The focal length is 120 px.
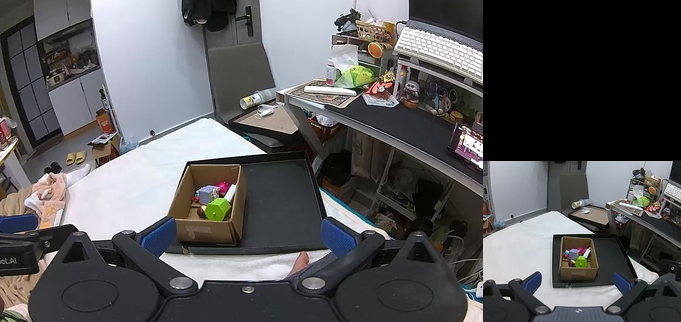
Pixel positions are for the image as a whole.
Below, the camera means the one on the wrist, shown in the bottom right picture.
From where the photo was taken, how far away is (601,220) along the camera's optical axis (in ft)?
3.357

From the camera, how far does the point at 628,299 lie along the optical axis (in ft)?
0.219

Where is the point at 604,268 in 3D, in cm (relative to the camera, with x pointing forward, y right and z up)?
(58.9, 11.2, -12.8)

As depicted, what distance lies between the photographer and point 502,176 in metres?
1.170

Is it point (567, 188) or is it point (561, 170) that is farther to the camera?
point (561, 170)

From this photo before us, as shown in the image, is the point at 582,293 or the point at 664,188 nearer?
the point at 582,293

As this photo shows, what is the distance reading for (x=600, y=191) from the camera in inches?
47.32

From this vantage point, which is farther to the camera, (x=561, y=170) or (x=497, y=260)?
(x=561, y=170)

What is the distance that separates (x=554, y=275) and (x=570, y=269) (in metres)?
0.108

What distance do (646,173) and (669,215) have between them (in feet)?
1.284

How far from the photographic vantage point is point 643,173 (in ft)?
2.463

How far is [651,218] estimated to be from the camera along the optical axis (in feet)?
2.091

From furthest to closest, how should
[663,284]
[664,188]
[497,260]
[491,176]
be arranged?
[491,176] → [664,188] → [497,260] → [663,284]

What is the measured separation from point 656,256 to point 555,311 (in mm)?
1084

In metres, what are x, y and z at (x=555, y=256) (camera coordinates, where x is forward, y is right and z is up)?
(0.605, -0.129, -0.076)

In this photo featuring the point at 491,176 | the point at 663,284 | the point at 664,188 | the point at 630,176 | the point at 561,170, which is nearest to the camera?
the point at 663,284

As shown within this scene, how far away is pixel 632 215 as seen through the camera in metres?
0.624

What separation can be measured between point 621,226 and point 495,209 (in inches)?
61.11

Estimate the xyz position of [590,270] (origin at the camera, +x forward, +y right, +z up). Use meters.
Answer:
(0.461, 0.032, -0.111)

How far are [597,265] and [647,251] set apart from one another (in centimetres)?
65.0

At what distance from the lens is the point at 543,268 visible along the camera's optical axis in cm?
53.7

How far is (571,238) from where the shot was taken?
0.590 metres

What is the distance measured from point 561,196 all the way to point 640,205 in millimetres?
681
